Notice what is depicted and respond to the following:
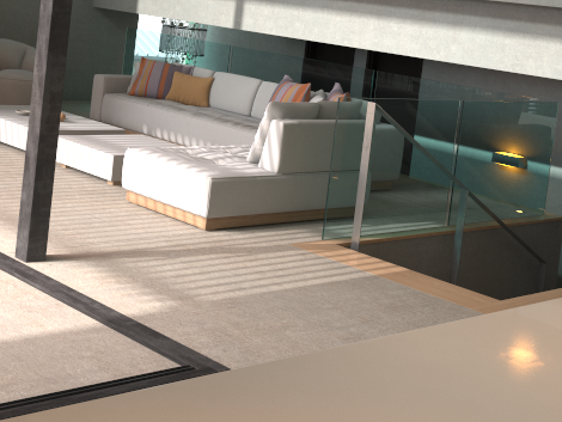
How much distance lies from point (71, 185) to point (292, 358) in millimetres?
6197

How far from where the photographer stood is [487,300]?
6.21m

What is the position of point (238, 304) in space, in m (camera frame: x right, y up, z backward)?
(-0.22, -0.47, -5.62)

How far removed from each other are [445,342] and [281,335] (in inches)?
113

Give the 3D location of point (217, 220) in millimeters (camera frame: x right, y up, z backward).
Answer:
(-426, -58, -7178)

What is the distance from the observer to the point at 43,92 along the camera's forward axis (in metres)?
5.77

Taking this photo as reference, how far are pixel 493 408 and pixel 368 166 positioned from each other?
546 cm

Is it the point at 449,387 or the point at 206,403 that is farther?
the point at 449,387

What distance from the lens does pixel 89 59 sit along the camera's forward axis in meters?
13.4

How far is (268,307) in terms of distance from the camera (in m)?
5.62

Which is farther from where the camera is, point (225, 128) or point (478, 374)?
point (225, 128)

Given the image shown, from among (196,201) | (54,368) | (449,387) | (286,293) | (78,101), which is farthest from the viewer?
(78,101)

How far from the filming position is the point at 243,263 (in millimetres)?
6434

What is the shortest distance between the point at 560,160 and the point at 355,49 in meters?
3.01

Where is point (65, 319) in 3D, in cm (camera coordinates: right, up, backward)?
(-101, -50, -515)

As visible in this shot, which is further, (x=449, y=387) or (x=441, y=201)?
(x=441, y=201)

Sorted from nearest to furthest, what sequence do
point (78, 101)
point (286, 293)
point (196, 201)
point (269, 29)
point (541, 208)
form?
point (286, 293) → point (196, 201) → point (541, 208) → point (269, 29) → point (78, 101)

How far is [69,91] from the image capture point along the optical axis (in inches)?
523

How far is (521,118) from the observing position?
8.60 meters

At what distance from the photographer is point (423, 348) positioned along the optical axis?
7.59 ft

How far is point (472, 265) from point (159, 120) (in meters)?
3.54

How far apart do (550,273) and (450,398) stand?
7403 millimetres

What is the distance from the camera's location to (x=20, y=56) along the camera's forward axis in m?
11.6
